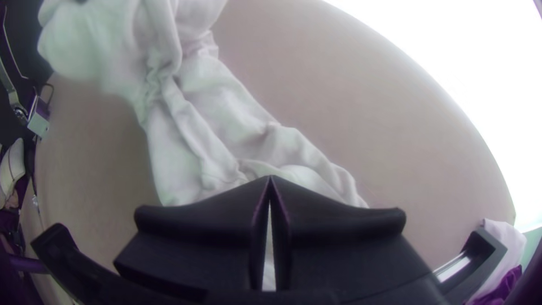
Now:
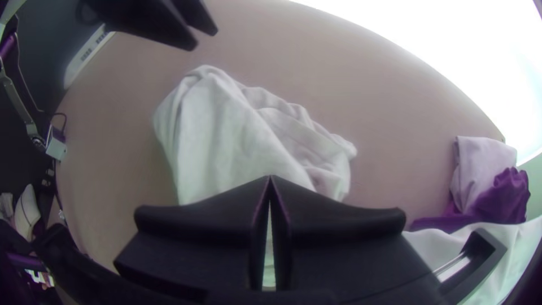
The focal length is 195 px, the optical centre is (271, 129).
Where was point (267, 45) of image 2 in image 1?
[309, 60]
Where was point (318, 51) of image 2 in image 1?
[373, 86]
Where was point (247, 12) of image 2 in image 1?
[287, 8]
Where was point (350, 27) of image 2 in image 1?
[408, 62]
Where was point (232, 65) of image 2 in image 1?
[259, 78]
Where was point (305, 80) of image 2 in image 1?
[354, 126]
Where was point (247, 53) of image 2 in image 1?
[280, 66]
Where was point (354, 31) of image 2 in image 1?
[412, 69]
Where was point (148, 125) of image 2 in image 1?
[132, 136]
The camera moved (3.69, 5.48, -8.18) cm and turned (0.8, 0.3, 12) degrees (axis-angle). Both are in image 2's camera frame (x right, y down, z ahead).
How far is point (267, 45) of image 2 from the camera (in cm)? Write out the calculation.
Match in image 1: (309, 60)
Lens distortion: too large to triangulate
Estimated depth ≈ 32.5 cm
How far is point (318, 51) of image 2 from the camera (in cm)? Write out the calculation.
Match in image 1: (373, 86)
Lens distortion: too large to triangulate
Estimated depth ≈ 30.8 cm
